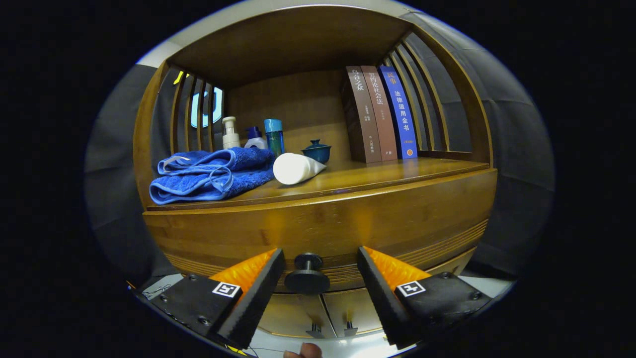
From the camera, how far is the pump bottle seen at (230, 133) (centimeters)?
33.9 cm
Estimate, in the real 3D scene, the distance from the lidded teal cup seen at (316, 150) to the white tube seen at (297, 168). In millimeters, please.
206 mm
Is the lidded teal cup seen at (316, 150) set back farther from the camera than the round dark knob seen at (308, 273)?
yep
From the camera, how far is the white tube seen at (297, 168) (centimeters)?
16.8 cm
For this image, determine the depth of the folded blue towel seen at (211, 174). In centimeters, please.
13.6 cm
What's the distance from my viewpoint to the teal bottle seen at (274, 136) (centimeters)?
33.6 cm
